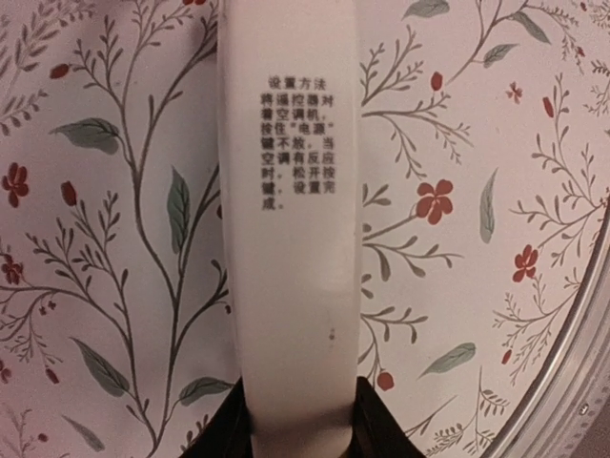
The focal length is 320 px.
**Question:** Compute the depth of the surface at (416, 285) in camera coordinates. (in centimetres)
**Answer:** Approximately 12.2 cm.

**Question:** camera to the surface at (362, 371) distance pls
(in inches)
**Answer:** About 4.8 in from the camera.

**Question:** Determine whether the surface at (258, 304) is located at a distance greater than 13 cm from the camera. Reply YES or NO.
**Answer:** NO

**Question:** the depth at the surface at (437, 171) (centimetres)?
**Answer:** Estimated at 11.8 cm.

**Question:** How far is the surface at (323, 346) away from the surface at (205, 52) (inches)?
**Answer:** roughly 4.0 in

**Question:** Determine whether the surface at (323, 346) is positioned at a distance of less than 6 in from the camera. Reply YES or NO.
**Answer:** YES

